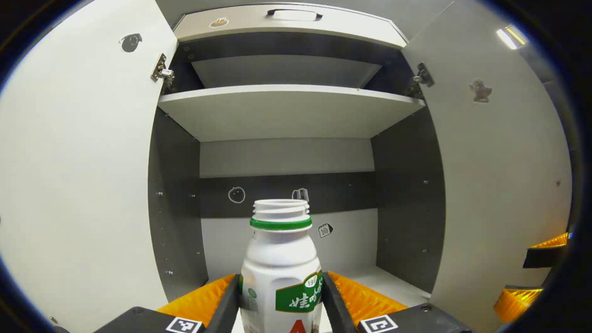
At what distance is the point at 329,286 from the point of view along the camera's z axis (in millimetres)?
108

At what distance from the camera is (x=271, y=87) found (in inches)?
11.21

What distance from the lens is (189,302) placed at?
0.079 m

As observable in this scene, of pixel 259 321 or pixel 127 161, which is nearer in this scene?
pixel 259 321

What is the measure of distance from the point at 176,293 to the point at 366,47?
2.201 ft

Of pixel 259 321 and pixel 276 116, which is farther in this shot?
pixel 276 116

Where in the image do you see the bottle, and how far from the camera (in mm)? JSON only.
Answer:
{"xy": [281, 290], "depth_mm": 91}

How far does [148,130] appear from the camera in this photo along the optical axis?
0.222 metres

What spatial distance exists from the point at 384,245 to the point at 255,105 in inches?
20.14

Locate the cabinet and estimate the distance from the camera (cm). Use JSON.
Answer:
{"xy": [284, 112], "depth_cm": 36.5}

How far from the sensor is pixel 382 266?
0.479 metres

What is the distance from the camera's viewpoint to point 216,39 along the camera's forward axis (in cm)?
29.7

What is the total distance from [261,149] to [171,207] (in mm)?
293

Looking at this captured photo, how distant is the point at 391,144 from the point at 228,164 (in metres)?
0.426

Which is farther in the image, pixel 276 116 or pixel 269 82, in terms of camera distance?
pixel 269 82

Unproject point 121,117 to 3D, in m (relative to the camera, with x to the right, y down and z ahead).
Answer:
(-0.196, -0.070, 0.158)

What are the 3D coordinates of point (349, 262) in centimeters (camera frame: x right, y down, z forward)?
(16.2, 31.2, 50.6)

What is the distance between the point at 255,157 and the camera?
1.707 ft

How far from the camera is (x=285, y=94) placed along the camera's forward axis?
300mm
